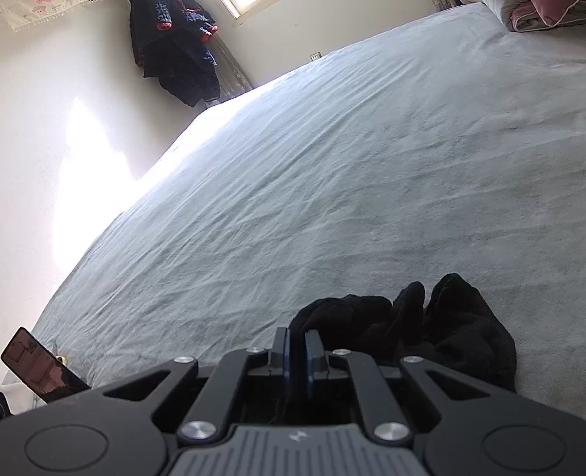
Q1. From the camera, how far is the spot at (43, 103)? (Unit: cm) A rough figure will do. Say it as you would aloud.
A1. one hundred forty-four centimetres

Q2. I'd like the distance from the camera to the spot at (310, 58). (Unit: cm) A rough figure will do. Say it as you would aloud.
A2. two hundred twenty-four centimetres

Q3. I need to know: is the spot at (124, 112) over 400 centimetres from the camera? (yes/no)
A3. no

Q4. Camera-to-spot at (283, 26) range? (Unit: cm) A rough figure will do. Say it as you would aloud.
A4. two hundred eleven centimetres

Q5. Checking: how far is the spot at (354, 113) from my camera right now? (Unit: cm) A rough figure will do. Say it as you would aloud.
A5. sixty centimetres

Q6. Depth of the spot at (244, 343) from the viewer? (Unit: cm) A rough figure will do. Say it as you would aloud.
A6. thirty-two centimetres

